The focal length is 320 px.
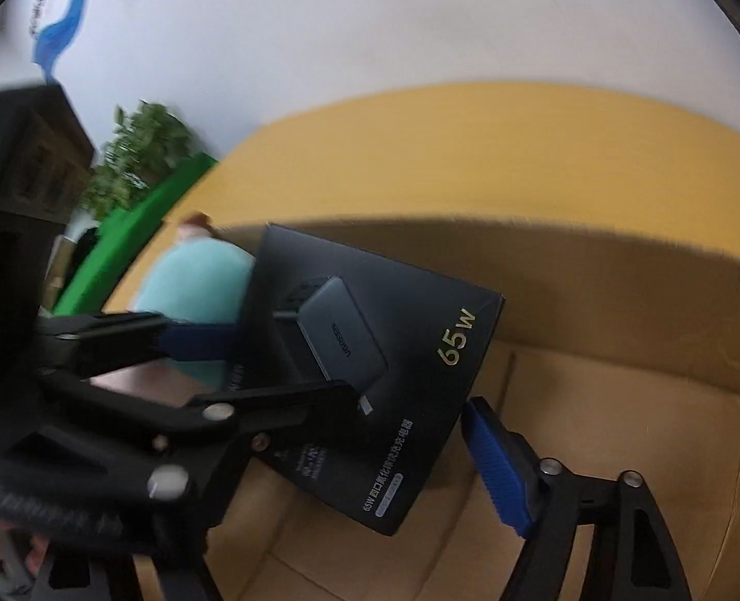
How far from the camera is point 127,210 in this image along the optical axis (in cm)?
94.0

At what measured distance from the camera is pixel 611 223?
0.598ft

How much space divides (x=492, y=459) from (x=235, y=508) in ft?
0.52

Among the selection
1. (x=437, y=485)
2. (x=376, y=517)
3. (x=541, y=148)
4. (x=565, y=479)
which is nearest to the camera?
(x=565, y=479)

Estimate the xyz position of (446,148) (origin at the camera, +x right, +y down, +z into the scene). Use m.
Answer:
(0.086, -0.168, 0.315)

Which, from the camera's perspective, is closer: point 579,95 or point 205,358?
point 205,358

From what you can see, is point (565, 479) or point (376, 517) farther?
point (376, 517)

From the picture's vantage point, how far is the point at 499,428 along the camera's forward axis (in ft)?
0.29

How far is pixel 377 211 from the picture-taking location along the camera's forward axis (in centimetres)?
28.5

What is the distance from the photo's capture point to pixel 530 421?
129 millimetres

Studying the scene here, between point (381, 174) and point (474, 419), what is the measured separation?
28.6 cm

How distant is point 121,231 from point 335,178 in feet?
3.10

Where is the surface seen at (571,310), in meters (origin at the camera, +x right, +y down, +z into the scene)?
(0.085, 0.003, 0.114)

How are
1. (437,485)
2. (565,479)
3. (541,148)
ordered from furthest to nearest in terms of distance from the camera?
1. (541,148)
2. (437,485)
3. (565,479)

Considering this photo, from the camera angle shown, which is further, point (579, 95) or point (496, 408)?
point (579, 95)

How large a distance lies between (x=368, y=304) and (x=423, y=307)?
20mm

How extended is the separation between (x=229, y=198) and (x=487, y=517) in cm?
52.8

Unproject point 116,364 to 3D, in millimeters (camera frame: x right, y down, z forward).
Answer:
(-104, 25, 98)

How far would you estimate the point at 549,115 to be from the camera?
0.30m

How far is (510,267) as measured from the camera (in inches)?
4.59

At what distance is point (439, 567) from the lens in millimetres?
102

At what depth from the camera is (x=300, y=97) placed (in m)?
0.63

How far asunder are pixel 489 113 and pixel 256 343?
0.40m
